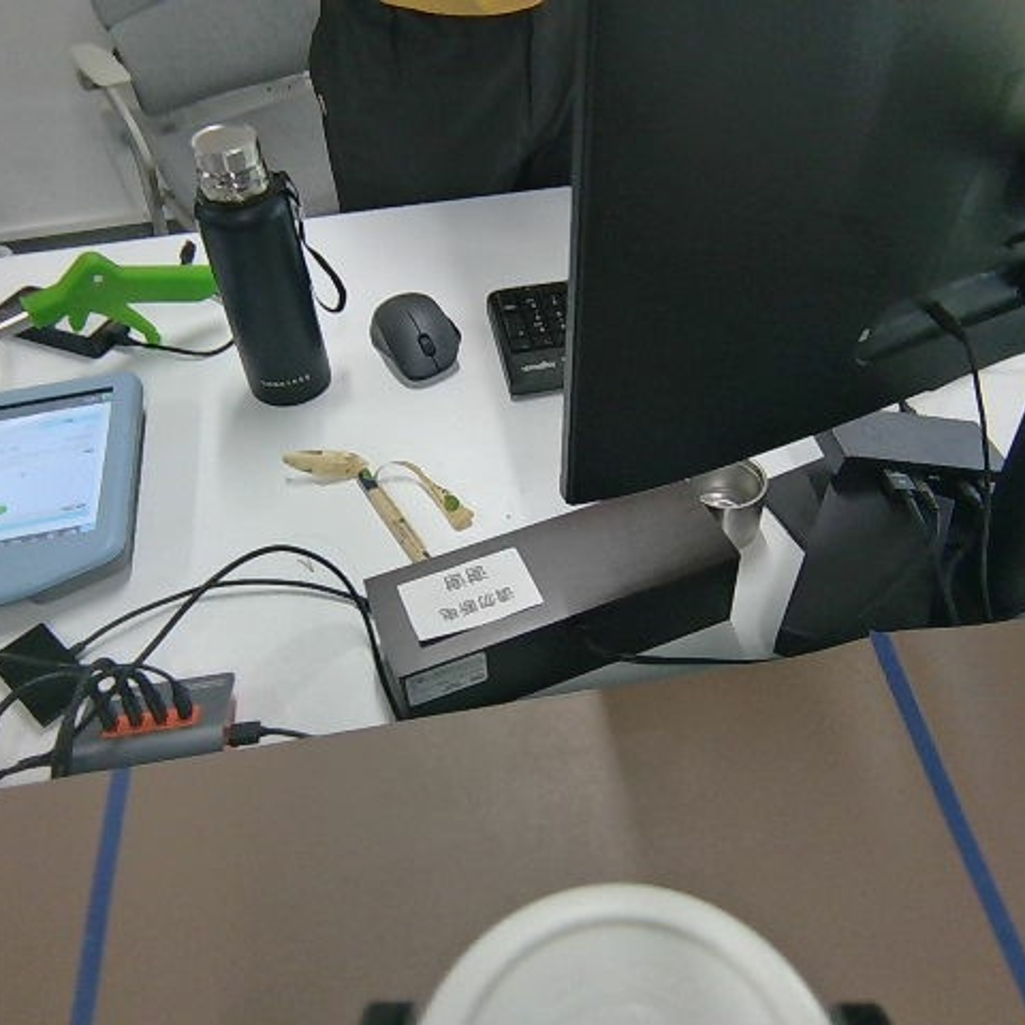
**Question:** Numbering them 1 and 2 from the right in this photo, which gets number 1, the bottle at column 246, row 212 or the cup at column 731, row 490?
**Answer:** the cup

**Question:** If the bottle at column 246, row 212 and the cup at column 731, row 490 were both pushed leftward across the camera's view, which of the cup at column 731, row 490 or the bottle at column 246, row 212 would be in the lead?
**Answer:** the bottle

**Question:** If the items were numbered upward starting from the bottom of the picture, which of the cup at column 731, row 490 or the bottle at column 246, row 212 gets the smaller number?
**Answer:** the cup

